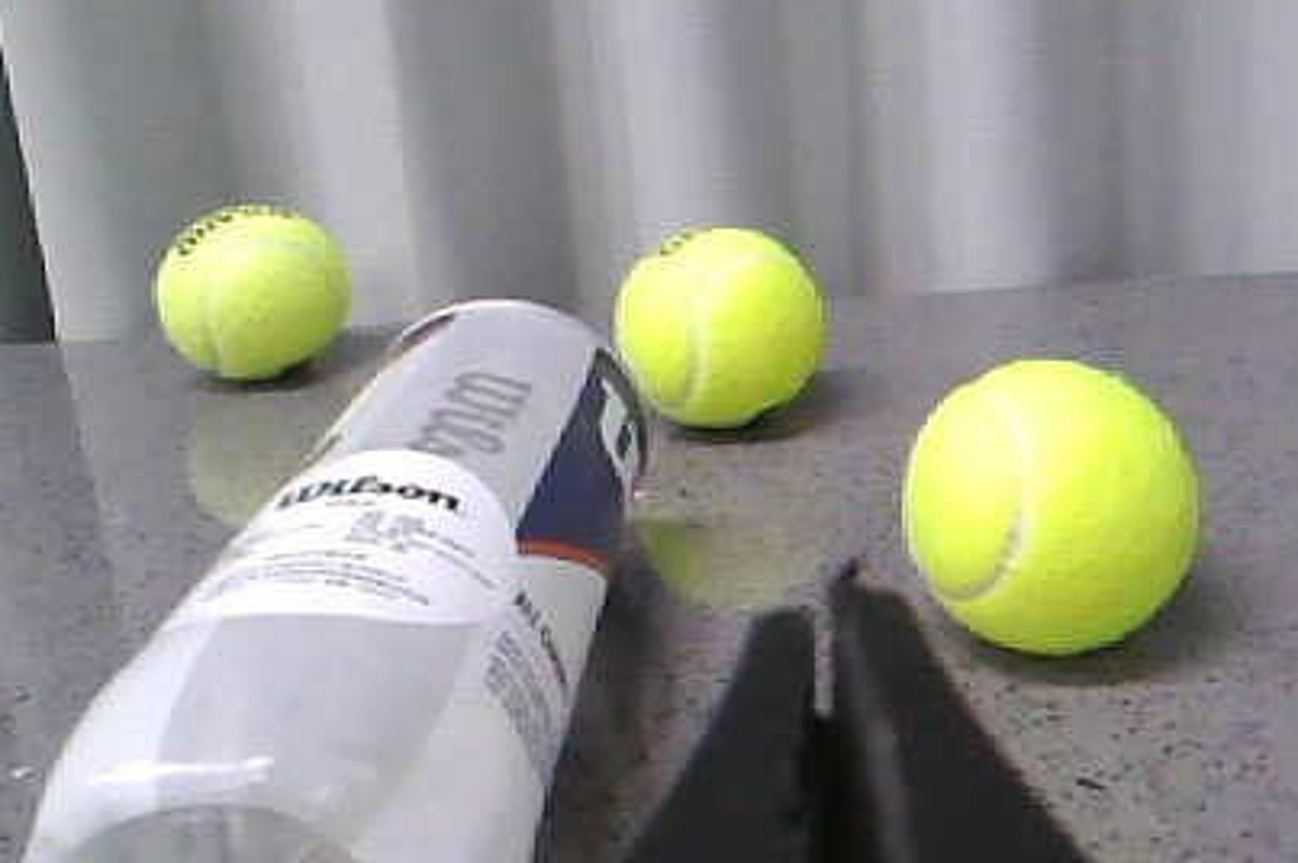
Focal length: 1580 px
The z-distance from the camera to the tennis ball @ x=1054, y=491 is 34.1 centimetres.
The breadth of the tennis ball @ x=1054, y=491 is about 6.5 centimetres.
